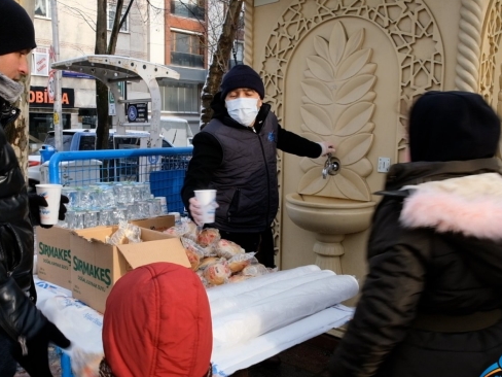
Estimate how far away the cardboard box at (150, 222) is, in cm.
298.6
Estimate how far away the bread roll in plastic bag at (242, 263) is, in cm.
276.0
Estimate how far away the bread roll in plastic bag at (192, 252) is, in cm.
264.6
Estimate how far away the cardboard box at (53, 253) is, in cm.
269.1
